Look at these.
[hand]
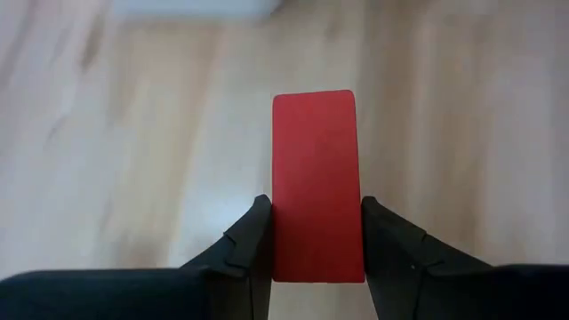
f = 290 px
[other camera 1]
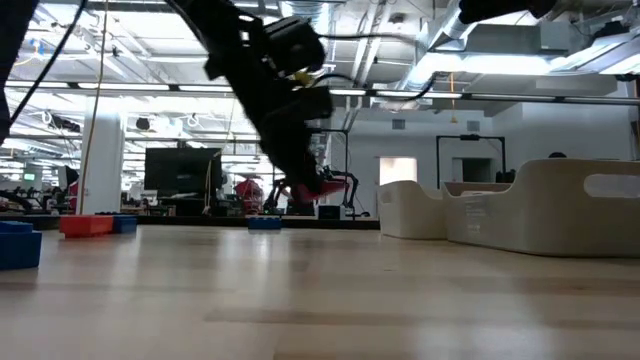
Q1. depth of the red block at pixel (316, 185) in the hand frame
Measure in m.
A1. approximately 0.096 m

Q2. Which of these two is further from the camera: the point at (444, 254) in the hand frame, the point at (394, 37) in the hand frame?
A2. the point at (394, 37) in the hand frame

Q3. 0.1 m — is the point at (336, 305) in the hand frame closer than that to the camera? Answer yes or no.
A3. no

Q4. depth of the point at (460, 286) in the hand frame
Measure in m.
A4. approximately 0.049 m

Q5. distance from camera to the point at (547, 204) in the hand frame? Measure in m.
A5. approximately 0.163 m

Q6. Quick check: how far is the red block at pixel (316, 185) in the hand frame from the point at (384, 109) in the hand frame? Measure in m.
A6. approximately 0.100 m

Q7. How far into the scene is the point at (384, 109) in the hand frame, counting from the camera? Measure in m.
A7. approximately 0.174 m

